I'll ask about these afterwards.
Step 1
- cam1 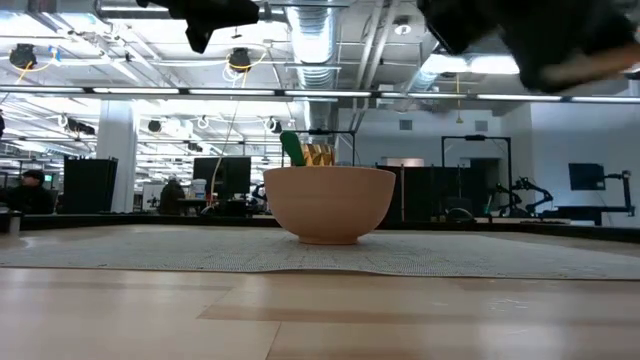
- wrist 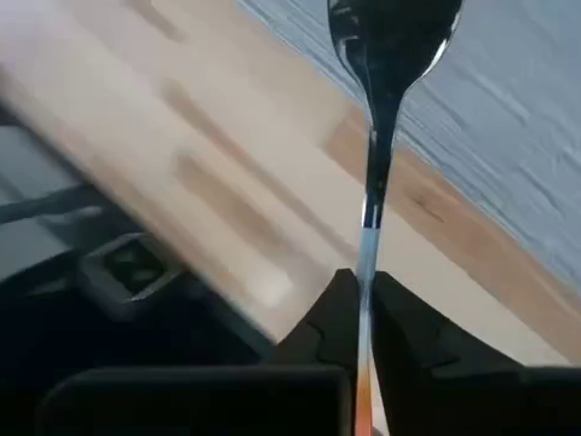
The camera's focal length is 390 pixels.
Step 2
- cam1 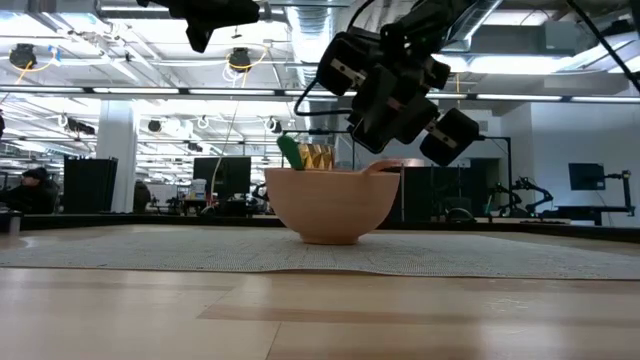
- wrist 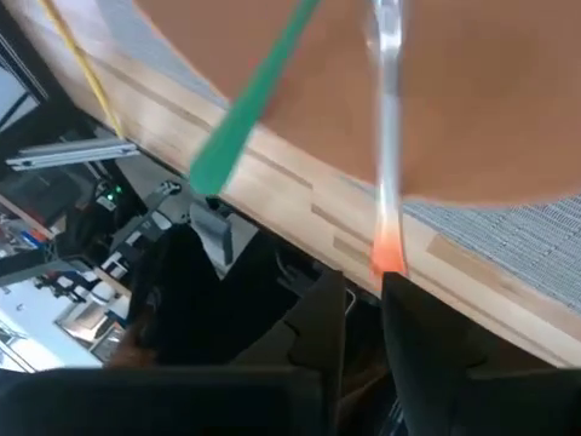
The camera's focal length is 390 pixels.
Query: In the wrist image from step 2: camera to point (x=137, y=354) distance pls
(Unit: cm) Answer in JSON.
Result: {"result_cm": 61.1}
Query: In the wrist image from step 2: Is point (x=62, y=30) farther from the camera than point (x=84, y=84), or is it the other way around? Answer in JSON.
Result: {"result": "point (x=84, y=84)"}
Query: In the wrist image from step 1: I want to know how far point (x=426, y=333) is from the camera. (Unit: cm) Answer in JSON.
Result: {"result_cm": 6.7}
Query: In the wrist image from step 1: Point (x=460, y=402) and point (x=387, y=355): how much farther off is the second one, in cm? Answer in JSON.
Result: {"result_cm": 3.2}
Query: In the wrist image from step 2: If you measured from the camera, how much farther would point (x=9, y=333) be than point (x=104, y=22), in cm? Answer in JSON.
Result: {"result_cm": 276.5}
